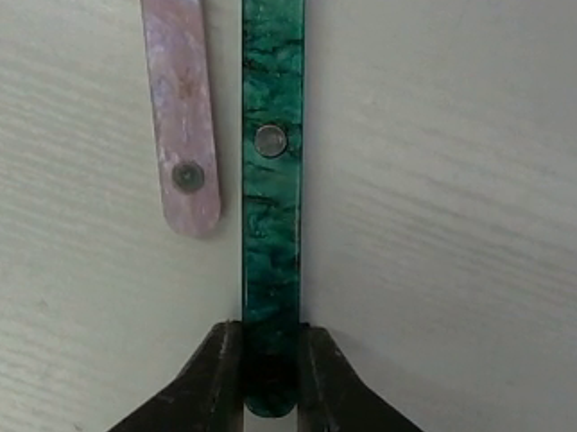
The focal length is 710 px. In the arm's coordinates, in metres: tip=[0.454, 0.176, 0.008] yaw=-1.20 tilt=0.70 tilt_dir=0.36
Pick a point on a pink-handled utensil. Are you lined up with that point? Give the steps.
Pink-handled utensil: pixel (169, 13)
Where the gripper would land if lowered vertically: (270, 341)
Gap right in the image ≈ -0.019 m
Gap up in the image ≈ 0.067 m
Image right, in the arm's axes = (cos(yaw), sin(yaw)) = (cos(-1.20), sin(-1.20)) = (0.362, -0.932)
Image up, in the arm's axes = (-sin(yaw), cos(yaw)) = (0.932, 0.362)
Move = gap right × image right + gap up × image up = -0.019 × (0.362, -0.932) + 0.067 × (0.932, 0.362) = (0.056, 0.042) m
Goal = tip + move = (0.454, 0.176) + (0.056, 0.042) = (0.510, 0.218) m
Length of the move = √(0.056² + 0.042²) = 0.070 m
Lined up (within 0.02 m)? 0.070 ≥ 0.02, so no
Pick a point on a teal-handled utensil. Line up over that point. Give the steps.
Teal-handled utensil: pixel (276, 85)
Where the gripper would land if lowered vertically: (270, 341)
Gap right in the image ≈ 0.001 m
Gap up in the image ≈ 0.053 m
Image right, in the arm's axes = (cos(yaw), sin(yaw)) = (cos(-1.20), sin(-1.20)) = (0.362, -0.932)
Image up, in the arm's axes = (-sin(yaw), cos(yaw)) = (0.932, 0.362)
Move = gap right × image right + gap up × image up = 0.001 × (0.362, -0.932) + 0.053 × (0.932, 0.362) = (0.050, 0.018) m
Goal = tip + move = (0.454, 0.176) + (0.050, 0.018) = (0.504, 0.194) m
Length of the move = √(0.050² + 0.018²) = 0.053 m
Lined up to begin with (within 0.02 m)? 0.053 ≥ 0.02, so no
